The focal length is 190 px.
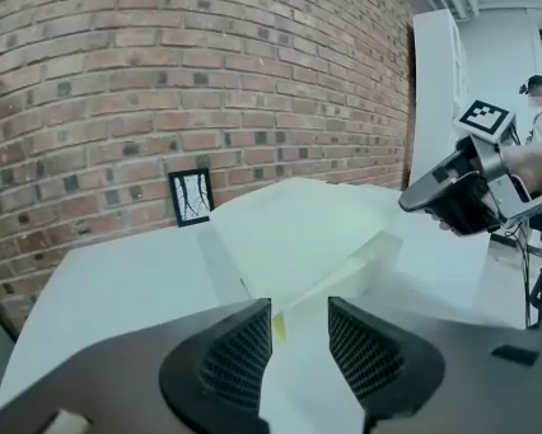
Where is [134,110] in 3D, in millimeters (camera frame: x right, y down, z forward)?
(-359, -265, 406)

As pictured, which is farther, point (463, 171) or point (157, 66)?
point (157, 66)

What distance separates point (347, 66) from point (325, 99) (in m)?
0.237

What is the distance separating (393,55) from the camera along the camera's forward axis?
0.805m

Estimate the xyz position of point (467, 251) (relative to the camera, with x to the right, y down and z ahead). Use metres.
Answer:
(0.437, 0.087, 0.302)

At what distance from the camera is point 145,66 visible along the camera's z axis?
1.238ft

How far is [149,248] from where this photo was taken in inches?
17.05

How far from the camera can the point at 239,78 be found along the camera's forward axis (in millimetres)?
506

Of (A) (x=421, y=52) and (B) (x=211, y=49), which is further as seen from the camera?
(A) (x=421, y=52)

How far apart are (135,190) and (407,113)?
158.5 cm

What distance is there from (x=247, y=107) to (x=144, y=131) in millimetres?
306

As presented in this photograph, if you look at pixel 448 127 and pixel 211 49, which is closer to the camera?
pixel 211 49

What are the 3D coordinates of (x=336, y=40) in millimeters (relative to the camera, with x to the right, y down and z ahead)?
(260, -761, 604)

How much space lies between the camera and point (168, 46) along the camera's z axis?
0.381 metres

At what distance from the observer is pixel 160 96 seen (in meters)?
0.426

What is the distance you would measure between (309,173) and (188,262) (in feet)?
1.852

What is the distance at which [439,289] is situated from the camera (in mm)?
234

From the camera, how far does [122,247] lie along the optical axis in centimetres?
43.7

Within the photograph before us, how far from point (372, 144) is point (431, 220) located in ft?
2.025

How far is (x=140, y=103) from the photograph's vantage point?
409mm

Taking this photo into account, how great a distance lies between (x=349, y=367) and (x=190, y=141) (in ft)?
1.900

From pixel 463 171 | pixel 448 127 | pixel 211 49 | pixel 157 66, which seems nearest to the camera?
pixel 463 171

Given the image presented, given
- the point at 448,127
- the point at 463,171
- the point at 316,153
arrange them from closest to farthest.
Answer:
the point at 463,171 < the point at 316,153 < the point at 448,127
